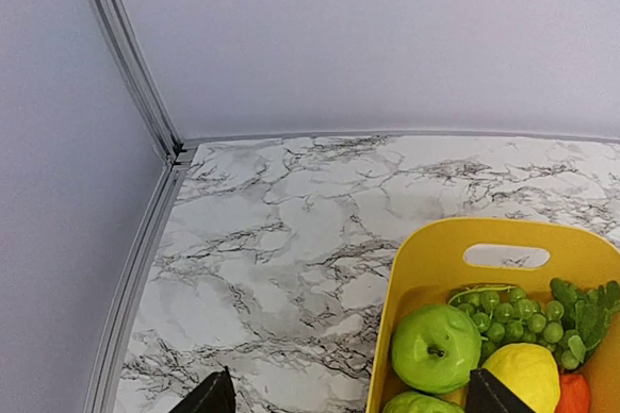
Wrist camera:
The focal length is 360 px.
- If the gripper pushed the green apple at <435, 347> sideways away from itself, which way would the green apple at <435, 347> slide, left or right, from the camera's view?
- Right.
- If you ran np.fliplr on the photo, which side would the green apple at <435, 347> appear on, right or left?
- Left.
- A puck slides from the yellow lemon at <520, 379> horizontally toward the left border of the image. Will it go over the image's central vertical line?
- Yes.
